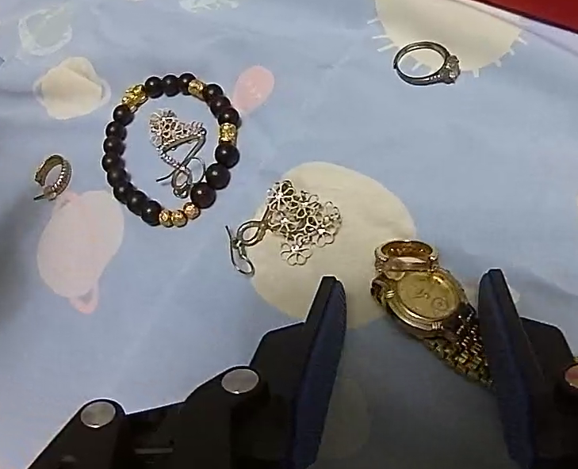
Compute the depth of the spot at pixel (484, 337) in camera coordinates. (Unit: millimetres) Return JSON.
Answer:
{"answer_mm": 107}
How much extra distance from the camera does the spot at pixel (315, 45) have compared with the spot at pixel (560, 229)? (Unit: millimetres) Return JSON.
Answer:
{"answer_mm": 55}
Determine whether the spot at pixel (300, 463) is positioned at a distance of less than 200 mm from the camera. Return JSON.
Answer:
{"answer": true}
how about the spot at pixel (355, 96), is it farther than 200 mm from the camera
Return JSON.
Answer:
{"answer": false}
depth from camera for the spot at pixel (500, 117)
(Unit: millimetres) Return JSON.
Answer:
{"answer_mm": 142}
